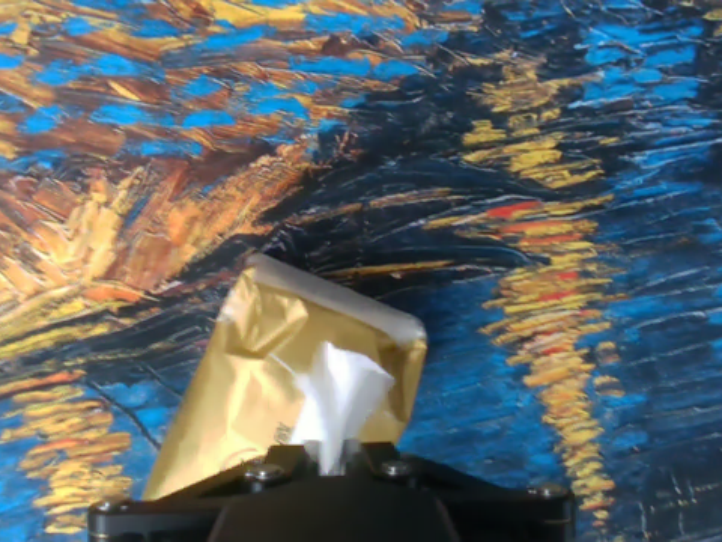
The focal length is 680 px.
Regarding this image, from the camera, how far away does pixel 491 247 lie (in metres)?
0.322

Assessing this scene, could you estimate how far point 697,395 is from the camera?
34.8cm

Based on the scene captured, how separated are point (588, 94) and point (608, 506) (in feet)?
0.684

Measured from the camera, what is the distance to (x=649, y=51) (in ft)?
1.009

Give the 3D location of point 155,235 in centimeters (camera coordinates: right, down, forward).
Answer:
(-9.3, -1.6, 30.5)

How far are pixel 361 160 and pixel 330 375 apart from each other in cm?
10.3

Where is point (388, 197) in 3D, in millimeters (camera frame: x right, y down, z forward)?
(13, -34, 312)

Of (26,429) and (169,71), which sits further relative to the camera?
(26,429)

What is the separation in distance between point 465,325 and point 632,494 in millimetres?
130

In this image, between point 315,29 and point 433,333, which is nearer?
point 315,29

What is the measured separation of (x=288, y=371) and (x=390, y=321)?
4.9 cm

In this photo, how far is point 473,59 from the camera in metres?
0.302

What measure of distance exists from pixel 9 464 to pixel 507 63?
0.298 meters

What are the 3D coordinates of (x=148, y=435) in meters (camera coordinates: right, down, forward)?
(-0.102, 0.079, 0.326)

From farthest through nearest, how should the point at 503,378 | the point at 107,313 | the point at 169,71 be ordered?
the point at 503,378, the point at 107,313, the point at 169,71

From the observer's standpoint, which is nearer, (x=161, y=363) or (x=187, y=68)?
(x=187, y=68)

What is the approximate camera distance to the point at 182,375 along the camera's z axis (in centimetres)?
32.3

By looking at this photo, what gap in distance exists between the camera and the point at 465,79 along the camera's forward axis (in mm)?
303

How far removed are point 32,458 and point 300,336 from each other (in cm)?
15.9

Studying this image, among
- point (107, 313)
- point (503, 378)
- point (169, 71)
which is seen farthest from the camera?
point (503, 378)

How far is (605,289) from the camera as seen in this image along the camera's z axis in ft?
1.084

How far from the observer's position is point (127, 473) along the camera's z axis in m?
0.329

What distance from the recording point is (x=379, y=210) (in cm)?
31.3
